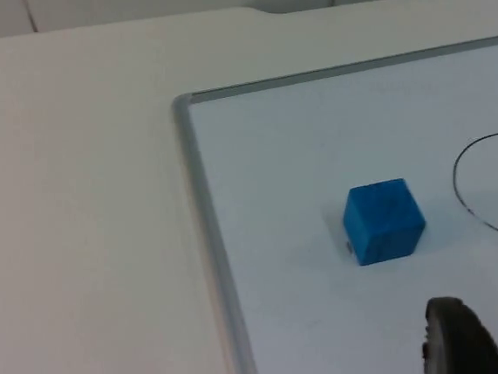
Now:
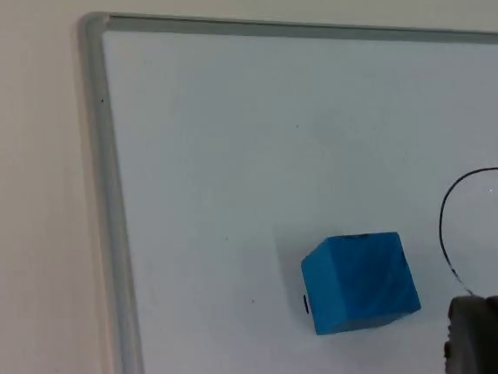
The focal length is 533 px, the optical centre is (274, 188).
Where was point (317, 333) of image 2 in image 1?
[360, 265]
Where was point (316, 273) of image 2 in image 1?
[350, 220]
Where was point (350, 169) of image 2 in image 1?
[375, 155]
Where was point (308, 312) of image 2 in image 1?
[351, 252]
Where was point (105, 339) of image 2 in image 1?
[214, 284]
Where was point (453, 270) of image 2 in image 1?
[469, 210]
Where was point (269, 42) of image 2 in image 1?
[302, 86]
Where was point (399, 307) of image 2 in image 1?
[407, 223]
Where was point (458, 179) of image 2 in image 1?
[468, 146]
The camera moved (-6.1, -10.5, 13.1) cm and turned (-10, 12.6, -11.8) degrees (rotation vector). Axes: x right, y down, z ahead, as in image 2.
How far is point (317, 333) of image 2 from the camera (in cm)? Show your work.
Same point in image 1: (360, 265)
Lens distortion: small
Without the rotation = (360, 265) rotated by (10, -12.6, 11.8) degrees = (235, 175)
Parallax in y = 175 − 333 = -158 px
Pixels from centre = 175 − 188 = -13 px
Depth = (focal length × move down − pixels from centre × move ahead) / parallax = (533 × (-10.5) − (-13) × 13.1) / (-158) = (-5596.5 − (-170.3)) / (-158) = -5426.2 / (-158) = 34.3 cm
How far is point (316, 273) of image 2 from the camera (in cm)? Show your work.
Same point in image 1: (350, 220)
Lens distortion: small
Without the rotation = (350, 220) rotated by (10, -12.6, 11.8) degrees = (234, 130)
Parallax in y = 130 − 273 = -143 px
Pixels from centre = 130 − 188 = -58 px
Depth = (focal length × move down − pixels from centre × move ahead) / parallax = (533 × (-10.5) − (-58) × 13.1) / (-143) = (-5596.5 − (-759.8)) / (-143) = -4836.7 / (-143) = 33.8 cm
